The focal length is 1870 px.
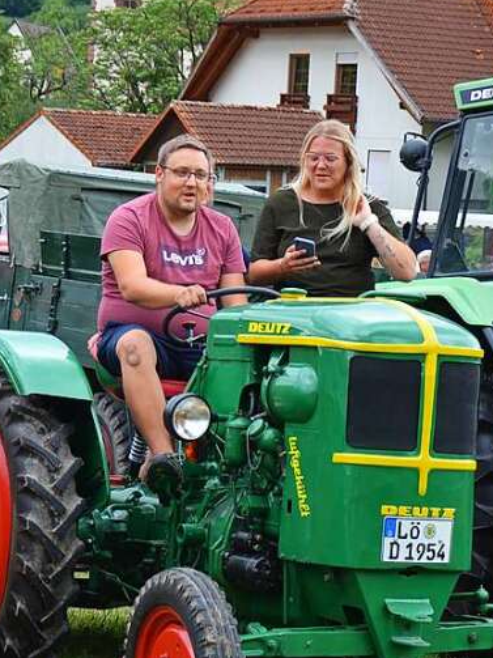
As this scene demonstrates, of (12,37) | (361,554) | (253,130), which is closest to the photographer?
(361,554)

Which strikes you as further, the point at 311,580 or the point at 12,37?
the point at 12,37

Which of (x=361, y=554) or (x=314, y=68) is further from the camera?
(x=314, y=68)

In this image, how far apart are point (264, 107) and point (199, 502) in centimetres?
3696

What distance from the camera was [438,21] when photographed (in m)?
42.8

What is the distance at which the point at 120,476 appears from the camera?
21.5ft

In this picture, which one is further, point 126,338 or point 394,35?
point 394,35

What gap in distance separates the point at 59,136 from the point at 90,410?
44.2m

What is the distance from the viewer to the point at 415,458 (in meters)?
5.46

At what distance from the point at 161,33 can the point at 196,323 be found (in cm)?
5255

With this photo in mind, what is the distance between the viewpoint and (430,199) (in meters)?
10.3

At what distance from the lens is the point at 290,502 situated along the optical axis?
5.52 m

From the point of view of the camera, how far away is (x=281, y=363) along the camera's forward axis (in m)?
5.63

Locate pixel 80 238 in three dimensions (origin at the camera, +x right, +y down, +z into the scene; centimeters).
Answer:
(-113, -61, 1263)

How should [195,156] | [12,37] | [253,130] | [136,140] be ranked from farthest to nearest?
[12,37] > [136,140] > [253,130] > [195,156]

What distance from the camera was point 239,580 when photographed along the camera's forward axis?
5.68m

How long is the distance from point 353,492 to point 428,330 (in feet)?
1.78

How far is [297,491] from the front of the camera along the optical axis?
18.0 feet

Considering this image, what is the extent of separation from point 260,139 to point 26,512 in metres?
35.8

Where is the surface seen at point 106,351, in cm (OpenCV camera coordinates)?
(-48, 8, 641)

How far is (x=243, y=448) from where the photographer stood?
572cm

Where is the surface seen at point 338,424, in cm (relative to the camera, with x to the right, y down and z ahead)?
(26, 27, 541)

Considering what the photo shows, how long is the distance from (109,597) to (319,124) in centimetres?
209
